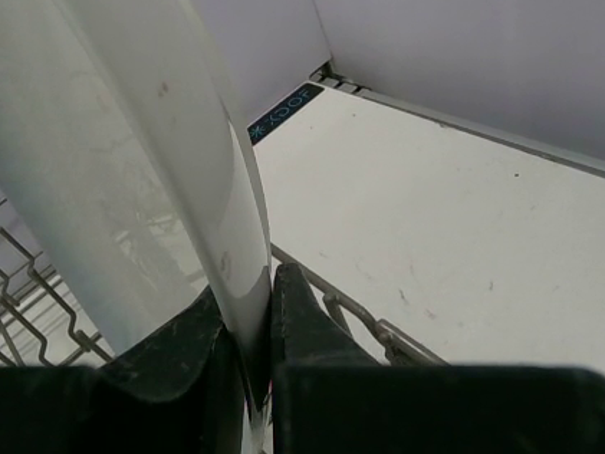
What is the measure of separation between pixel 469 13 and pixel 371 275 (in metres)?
0.239

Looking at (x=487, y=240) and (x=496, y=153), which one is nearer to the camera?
(x=487, y=240)

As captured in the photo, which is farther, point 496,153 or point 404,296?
point 496,153

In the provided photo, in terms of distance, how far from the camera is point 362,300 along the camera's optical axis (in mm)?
413

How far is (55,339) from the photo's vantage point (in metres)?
0.470

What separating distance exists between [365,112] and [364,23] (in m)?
0.096

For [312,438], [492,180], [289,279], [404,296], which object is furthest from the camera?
[492,180]

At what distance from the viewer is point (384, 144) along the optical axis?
0.527m

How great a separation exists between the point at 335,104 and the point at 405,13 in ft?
0.384

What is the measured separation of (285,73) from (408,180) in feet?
0.757

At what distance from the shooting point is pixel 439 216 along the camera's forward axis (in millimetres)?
445

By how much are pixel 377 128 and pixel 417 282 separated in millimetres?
192

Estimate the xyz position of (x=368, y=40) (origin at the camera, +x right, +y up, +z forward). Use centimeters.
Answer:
(7.0, 19.7, 59.3)

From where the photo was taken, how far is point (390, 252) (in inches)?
17.15

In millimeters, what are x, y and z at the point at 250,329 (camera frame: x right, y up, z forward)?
(-10, -19, 107)

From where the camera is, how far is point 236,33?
1.892ft

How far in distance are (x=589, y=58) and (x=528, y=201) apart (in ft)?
0.381

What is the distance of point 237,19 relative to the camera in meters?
0.572

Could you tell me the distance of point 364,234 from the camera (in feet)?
1.496

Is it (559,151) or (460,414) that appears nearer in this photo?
(460,414)

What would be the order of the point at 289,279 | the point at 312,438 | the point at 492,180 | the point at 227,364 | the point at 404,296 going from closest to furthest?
the point at 312,438 → the point at 227,364 → the point at 289,279 → the point at 404,296 → the point at 492,180

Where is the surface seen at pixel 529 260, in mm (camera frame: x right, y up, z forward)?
(156, -23, 392)

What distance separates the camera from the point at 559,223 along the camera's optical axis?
405 mm
